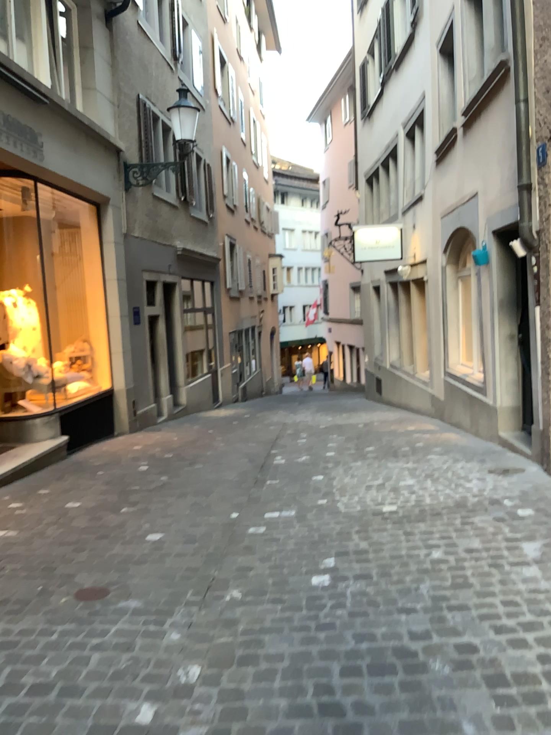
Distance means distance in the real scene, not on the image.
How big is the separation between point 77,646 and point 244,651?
71cm

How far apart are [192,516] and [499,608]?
2327 millimetres

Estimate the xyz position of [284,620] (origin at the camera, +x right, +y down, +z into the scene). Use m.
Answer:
(0.04, 1.17, 2.75)

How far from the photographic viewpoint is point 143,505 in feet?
15.5

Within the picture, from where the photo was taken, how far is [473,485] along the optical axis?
15.2ft

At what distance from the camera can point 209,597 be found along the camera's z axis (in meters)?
3.04

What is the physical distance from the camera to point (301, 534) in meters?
3.92

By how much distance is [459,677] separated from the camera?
7.31 ft

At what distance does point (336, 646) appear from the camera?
8.18 feet

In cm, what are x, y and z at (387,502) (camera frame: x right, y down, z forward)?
(82, 103, 443)

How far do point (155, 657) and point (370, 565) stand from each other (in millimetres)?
1297

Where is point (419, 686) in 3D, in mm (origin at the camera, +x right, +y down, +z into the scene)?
(518, 1168, 2189)

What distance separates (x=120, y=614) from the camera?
9.42 feet

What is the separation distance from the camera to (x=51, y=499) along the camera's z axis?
4906mm

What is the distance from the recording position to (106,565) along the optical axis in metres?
3.48
